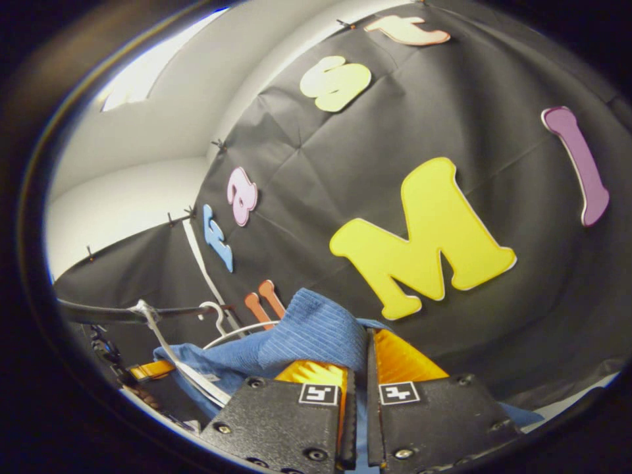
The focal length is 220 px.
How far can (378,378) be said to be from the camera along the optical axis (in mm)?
72

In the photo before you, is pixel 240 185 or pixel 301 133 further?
pixel 240 185

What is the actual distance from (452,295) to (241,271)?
77.0cm

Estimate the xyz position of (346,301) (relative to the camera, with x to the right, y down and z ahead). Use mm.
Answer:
(78, 199, 539)

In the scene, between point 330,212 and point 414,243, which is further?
point 330,212

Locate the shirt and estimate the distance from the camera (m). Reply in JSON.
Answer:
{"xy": [312, 332], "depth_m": 0.115}

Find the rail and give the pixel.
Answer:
[107,313]

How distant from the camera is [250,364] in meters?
0.125

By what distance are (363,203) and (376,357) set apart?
0.406 meters

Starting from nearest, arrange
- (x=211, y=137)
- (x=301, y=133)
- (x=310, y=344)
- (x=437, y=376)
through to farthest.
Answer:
(x=437, y=376), (x=310, y=344), (x=301, y=133), (x=211, y=137)

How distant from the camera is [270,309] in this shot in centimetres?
76.8

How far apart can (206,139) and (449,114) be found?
2170mm

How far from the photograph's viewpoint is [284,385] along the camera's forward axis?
0.215 feet

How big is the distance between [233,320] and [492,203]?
115.5cm

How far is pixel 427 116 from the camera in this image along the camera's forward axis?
328 mm

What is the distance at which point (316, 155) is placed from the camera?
52.3 centimetres

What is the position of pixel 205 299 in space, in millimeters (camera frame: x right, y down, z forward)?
(-562, 330, 886)

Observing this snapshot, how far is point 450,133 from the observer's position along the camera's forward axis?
30.5 cm

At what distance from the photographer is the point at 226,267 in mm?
916
